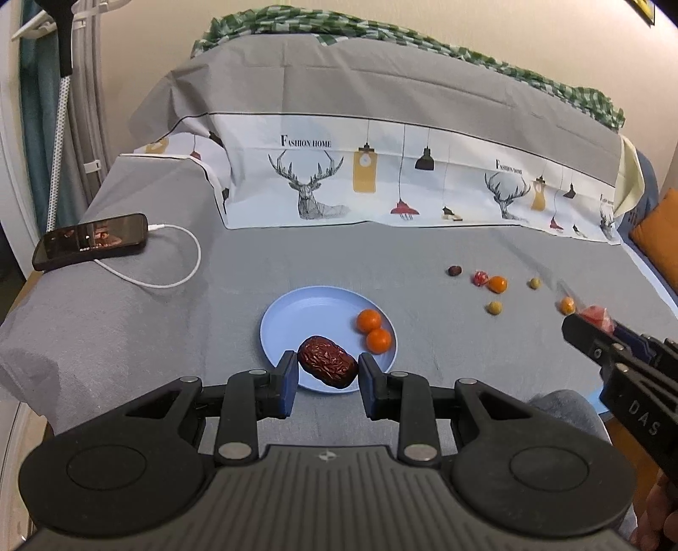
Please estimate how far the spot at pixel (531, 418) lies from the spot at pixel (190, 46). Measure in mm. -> 1064 millimetres
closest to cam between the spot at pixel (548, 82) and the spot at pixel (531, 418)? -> The spot at pixel (531, 418)
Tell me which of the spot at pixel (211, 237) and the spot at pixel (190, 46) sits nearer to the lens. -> The spot at pixel (211, 237)
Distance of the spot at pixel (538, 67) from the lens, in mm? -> 749 millimetres
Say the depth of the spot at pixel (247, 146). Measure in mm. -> 684 millimetres
